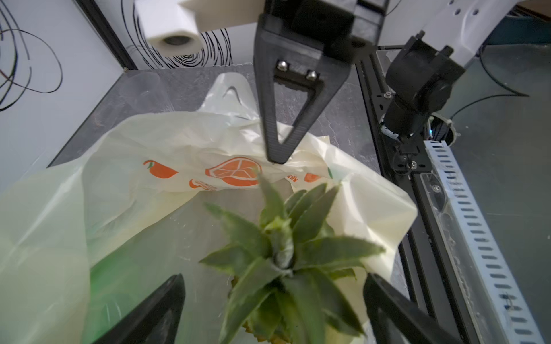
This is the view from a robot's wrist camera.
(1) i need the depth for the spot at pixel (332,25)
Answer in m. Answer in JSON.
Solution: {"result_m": 0.112}
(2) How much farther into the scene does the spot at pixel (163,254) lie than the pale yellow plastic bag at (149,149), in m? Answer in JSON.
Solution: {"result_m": 0.141}
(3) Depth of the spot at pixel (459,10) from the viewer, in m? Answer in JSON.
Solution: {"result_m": 0.243}
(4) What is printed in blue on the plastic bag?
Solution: The printing on the bag is orange-red, not blue.
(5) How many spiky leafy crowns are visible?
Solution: There is one spiky leafy crown.
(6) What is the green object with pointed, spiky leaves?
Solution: A pineapple's leafy crown
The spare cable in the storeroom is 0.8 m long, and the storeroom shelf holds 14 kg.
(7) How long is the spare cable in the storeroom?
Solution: The spare cable is 0.8 m long.
